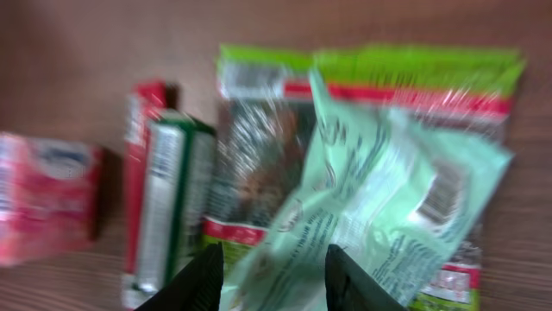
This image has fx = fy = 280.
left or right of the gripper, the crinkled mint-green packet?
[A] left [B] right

B

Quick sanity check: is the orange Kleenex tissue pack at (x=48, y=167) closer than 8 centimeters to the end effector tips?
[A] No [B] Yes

A

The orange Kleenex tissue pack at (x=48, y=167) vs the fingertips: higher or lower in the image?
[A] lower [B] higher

B

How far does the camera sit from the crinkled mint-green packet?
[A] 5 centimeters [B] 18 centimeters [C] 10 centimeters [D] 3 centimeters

C

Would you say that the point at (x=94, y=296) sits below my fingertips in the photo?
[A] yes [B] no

A

